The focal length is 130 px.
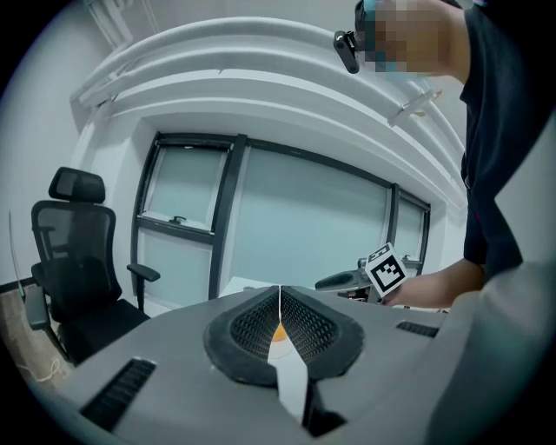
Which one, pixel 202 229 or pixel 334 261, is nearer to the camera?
pixel 202 229

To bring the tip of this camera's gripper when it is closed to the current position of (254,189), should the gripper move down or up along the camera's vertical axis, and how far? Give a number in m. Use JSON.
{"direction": "up", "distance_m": 0.336}

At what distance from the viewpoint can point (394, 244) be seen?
1.257m

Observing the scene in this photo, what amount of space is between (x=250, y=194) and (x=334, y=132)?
2.710 ft

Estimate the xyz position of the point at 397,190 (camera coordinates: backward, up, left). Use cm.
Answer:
(-119.2, 35.7, -137.1)

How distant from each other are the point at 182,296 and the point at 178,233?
0.656 meters

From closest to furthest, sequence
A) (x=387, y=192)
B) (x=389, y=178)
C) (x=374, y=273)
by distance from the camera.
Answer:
1. (x=374, y=273)
2. (x=389, y=178)
3. (x=387, y=192)

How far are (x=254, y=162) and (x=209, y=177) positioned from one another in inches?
16.87

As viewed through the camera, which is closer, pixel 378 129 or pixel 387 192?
pixel 378 129

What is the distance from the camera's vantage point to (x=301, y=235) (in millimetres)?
1153

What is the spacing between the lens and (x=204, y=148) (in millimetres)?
1015

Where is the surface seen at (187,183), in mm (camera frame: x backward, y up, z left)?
(-1039, 348, 843)

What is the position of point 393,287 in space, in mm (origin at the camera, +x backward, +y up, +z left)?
(-181, -121, -210)

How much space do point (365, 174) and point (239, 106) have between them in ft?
4.276

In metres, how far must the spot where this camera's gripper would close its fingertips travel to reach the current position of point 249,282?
0.670

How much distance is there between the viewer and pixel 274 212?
1127 mm

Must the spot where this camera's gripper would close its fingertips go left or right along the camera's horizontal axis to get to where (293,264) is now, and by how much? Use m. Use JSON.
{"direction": "right", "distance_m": 0.121}

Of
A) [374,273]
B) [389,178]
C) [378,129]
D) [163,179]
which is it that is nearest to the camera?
[374,273]

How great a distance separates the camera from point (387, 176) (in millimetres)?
1120

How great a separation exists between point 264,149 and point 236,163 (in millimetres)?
295

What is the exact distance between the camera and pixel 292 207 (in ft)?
3.751

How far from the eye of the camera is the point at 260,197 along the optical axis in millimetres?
1113

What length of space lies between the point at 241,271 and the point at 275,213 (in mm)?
603

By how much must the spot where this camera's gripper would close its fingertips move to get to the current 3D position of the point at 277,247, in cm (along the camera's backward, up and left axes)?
(-102.2, -17.2, 2.0)

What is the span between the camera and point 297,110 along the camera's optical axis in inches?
31.43

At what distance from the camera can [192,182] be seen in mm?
1044
